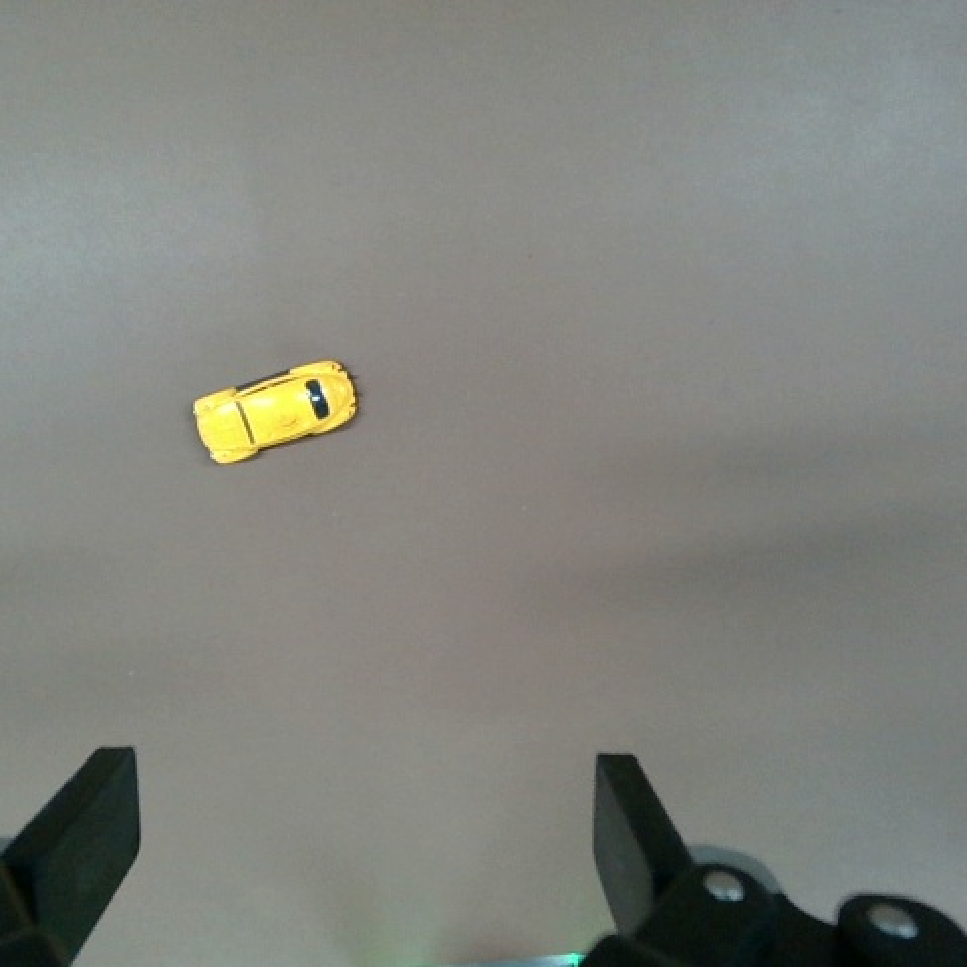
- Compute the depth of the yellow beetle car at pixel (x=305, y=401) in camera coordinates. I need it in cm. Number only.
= 49.7
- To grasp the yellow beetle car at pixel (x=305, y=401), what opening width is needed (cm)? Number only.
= 4.4
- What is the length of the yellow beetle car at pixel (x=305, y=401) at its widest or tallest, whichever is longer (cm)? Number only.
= 10.5
